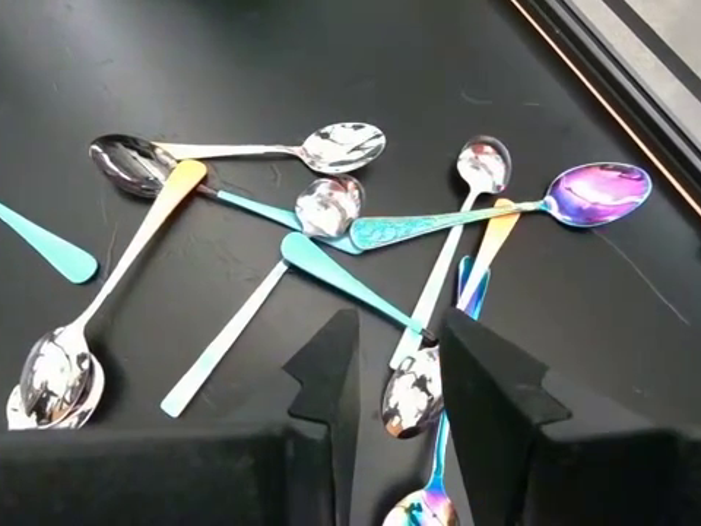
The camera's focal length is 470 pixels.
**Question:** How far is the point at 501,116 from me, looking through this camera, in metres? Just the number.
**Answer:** 0.345

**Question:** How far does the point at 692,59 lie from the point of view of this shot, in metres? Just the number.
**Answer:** 1.535

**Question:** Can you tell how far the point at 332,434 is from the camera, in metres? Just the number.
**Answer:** 0.060

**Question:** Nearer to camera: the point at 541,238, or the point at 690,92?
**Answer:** point at 541,238

